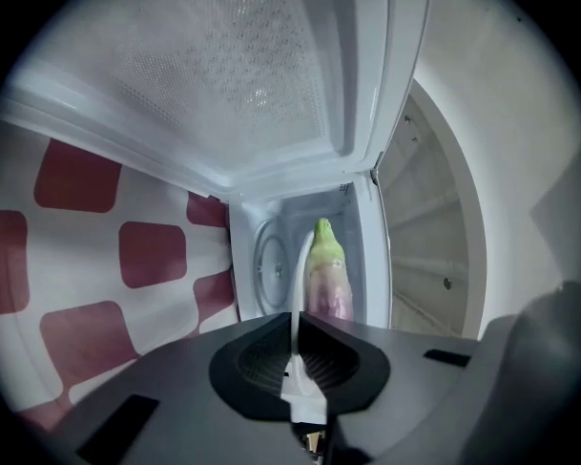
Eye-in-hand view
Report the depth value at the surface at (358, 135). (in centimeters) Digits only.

11.0

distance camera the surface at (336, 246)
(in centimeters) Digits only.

11.7

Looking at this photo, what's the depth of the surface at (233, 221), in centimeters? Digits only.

23.7

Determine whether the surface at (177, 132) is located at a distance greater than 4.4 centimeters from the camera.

yes

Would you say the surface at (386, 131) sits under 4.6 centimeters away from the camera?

no

